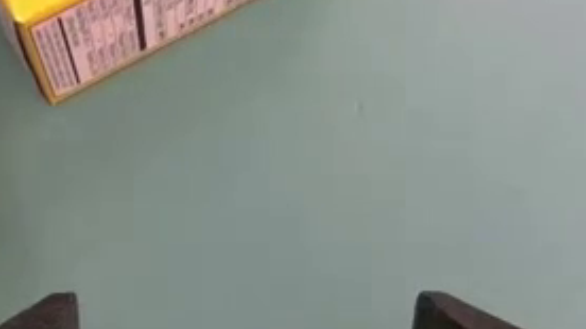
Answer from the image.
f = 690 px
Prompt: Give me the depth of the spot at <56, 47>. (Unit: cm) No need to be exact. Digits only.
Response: 19

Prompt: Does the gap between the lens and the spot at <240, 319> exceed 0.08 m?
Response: yes

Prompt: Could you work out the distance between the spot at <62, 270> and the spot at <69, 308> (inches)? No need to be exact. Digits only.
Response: 4

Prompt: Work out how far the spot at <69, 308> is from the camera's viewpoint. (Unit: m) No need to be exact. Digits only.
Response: 0.10

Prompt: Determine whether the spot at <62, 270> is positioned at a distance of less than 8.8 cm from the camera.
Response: no

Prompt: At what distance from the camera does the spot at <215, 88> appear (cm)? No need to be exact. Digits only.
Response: 22

